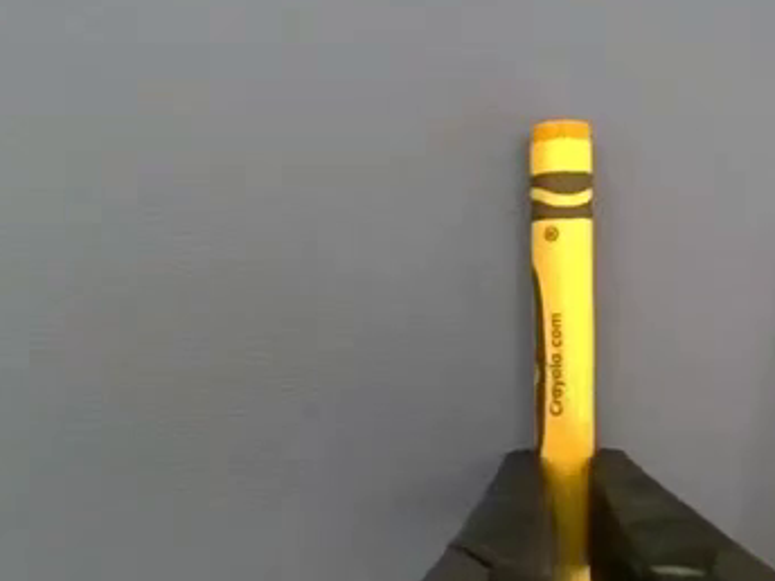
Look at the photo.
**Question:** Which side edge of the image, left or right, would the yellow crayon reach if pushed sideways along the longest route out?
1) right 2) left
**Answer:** 2

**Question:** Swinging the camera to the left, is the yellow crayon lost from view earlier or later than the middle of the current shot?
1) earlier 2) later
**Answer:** 1

